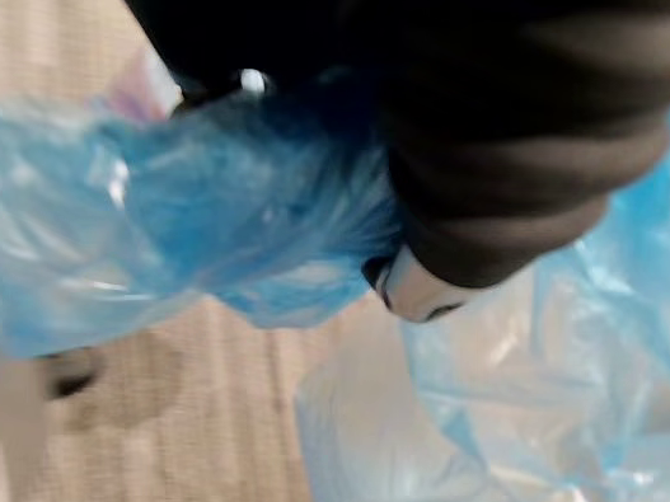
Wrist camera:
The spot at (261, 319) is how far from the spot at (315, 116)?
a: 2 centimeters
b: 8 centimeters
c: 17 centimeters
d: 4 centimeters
b
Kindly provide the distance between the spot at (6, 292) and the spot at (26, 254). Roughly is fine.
1 centimeter.
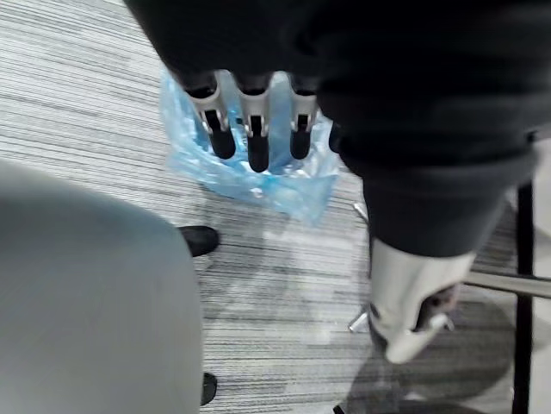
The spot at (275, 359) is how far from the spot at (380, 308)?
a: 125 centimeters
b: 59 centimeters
b
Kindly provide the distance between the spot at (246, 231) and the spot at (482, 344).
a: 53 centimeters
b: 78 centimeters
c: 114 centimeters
b
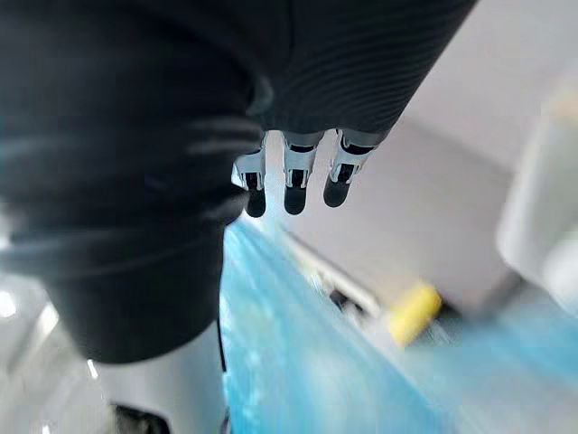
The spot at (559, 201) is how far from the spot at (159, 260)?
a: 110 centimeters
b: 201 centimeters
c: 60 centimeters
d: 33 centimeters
a
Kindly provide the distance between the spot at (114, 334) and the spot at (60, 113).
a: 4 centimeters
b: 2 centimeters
a
